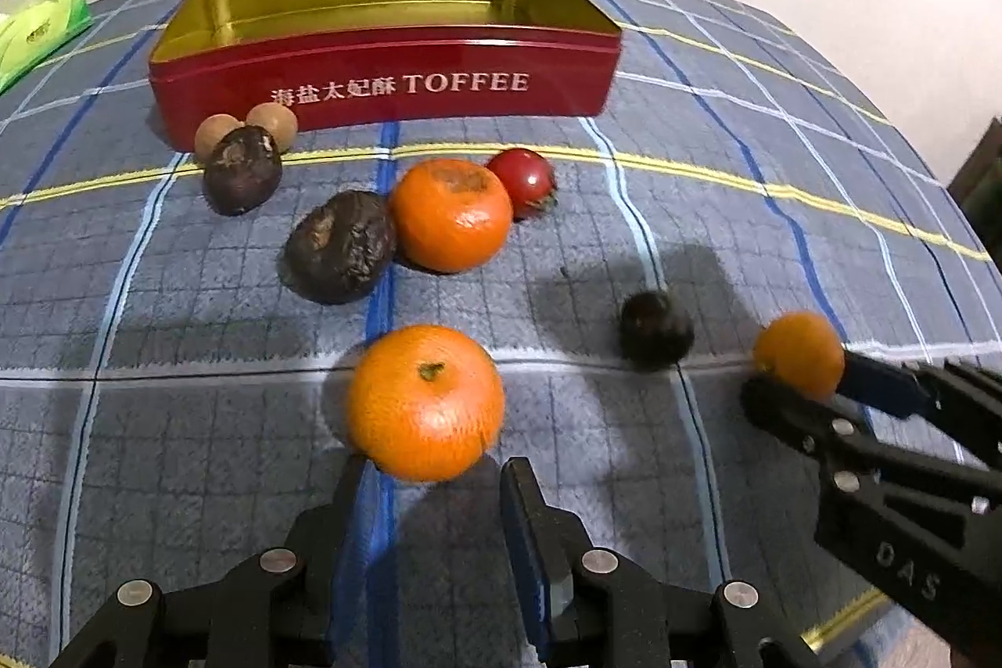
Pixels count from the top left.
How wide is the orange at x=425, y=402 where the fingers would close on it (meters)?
0.040 m
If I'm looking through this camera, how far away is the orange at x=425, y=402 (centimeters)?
11.1 cm
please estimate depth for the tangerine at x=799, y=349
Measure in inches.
5.2 in
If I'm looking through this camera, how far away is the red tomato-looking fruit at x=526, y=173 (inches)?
6.6 in
